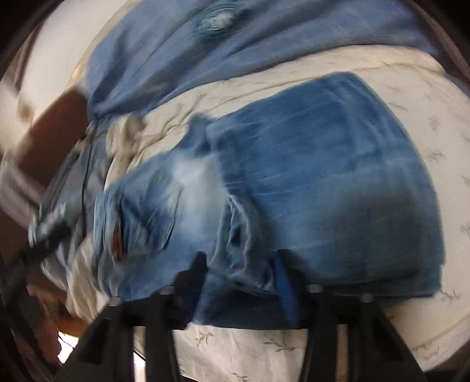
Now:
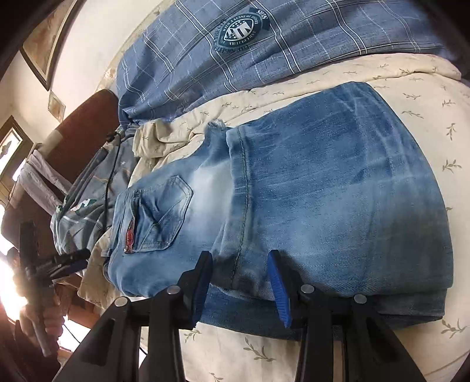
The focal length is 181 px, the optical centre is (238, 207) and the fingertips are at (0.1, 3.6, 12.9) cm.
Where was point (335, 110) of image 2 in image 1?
[322, 100]
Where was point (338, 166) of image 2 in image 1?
[328, 155]
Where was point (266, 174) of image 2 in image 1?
[256, 168]
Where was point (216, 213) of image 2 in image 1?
[209, 210]
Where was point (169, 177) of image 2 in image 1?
[152, 174]
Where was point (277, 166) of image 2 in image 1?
[266, 158]
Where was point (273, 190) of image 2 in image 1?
[266, 184]
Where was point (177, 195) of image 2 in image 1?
[163, 193]
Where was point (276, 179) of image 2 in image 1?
[267, 172]
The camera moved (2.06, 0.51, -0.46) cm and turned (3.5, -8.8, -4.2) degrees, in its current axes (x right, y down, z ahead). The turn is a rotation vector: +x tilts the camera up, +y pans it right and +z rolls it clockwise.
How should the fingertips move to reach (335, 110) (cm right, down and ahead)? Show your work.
In image 1: (322, 100)
Lens distortion: too large to triangulate
Depth ~ 11.7 cm
Right of the camera ~ 7.9 cm
Down from the camera ~ -7.9 cm
Offset = (right, down, depth) - fingertips = (7.9, -7.9, 11.7) - (0.1, 3.6, 12.9) = (7.8, -11.5, -1.2) cm
Would closing now pinch that exact spot? no
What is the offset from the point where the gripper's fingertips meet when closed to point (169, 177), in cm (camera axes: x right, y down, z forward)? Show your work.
In image 1: (152, 174)
Lens distortion: too large to triangulate
Depth ~ 24.4 cm
Right of the camera ~ -9.8 cm
Down from the camera ~ -4.2 cm
Offset = (right, down, depth) - fingertips = (-9.8, -4.2, 24.4) - (0.1, 3.6, 12.9) = (-9.9, -7.8, 11.5) cm
Would closing now pinch that exact spot? no
